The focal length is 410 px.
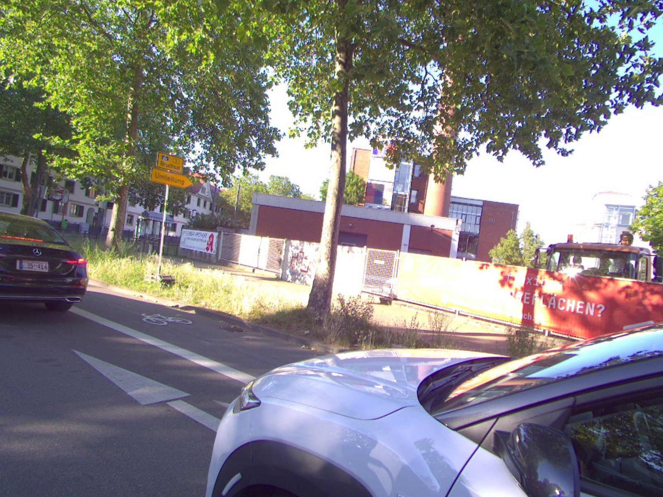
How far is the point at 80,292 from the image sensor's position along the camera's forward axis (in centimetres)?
631

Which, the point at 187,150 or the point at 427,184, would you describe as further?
the point at 427,184

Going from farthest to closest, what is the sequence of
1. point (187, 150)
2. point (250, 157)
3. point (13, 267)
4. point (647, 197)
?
point (647, 197), point (187, 150), point (250, 157), point (13, 267)

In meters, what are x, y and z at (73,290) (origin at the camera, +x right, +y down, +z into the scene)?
(-3.80, 0.60, 6.24)

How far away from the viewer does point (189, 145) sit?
1883 centimetres

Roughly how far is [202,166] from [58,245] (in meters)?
14.6

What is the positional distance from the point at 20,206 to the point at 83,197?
28.0 ft

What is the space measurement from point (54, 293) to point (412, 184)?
59.8 meters

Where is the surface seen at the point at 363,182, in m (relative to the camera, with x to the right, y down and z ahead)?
(4.26, -8.23, 53.44)

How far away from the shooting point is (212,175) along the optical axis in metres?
20.3

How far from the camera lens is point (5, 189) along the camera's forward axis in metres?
49.8

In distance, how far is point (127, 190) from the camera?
16.5m

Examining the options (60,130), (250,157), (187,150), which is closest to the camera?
(250,157)

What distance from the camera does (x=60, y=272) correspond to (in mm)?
6106

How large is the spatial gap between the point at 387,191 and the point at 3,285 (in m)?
50.7

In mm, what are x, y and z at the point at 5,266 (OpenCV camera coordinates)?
(-4223, 228, 5548)

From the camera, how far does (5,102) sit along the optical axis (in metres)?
32.8

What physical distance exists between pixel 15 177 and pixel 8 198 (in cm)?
254

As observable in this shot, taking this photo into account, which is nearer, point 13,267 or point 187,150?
point 13,267

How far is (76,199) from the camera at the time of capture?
5824cm

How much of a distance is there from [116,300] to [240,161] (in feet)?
44.2

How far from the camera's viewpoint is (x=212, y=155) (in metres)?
20.9

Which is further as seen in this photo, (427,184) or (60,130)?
(427,184)
